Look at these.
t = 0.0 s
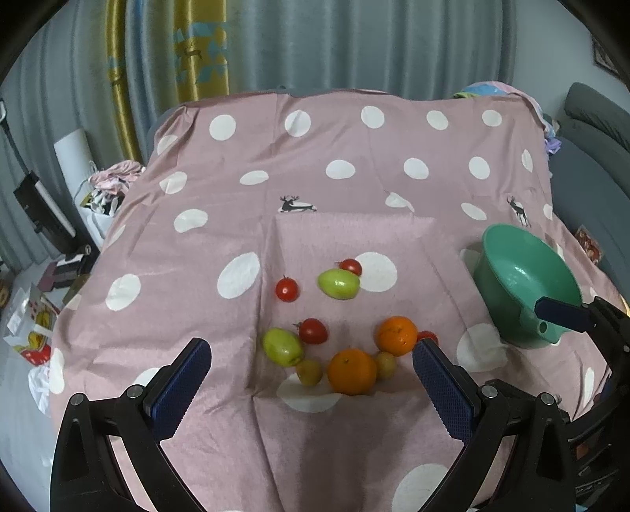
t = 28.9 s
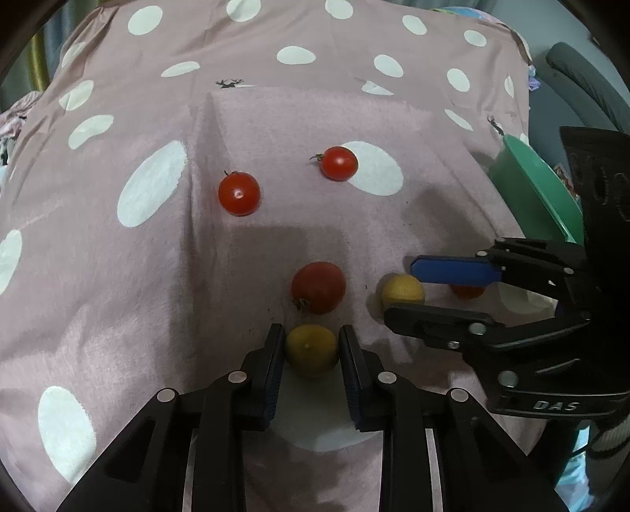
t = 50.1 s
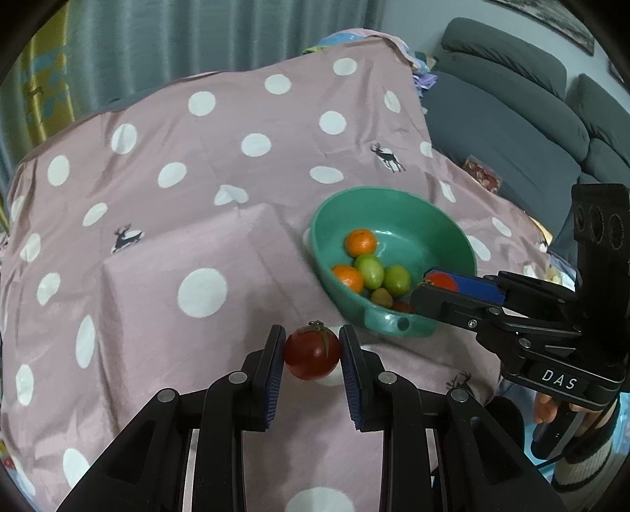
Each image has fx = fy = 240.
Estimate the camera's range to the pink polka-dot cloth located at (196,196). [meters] About 0.391m.
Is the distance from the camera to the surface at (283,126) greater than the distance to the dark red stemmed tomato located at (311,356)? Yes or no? Yes.
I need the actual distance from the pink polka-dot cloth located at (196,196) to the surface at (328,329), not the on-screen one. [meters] About 0.388m.
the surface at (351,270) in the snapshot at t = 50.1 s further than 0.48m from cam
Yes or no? No.
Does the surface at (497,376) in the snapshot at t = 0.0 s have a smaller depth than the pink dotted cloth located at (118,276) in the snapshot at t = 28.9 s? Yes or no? No.
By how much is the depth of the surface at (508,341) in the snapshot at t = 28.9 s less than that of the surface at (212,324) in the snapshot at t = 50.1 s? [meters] 0.192m.
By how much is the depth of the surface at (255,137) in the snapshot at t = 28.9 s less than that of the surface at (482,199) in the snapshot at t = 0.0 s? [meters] 0.307m.
